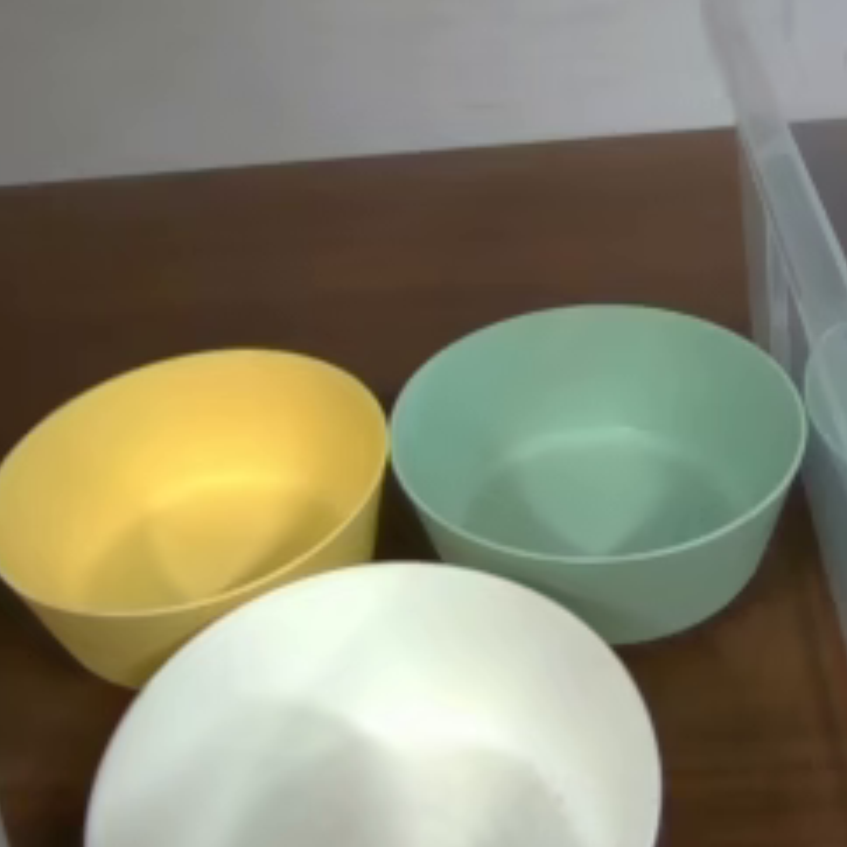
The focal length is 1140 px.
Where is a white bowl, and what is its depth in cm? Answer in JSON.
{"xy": [386, 754], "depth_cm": 28.4}
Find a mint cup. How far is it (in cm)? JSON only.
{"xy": [596, 425], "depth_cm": 38.9}
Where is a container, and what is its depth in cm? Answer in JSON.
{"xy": [183, 491], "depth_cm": 38.8}
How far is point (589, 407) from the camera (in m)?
0.39
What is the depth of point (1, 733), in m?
0.31
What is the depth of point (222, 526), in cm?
37.6
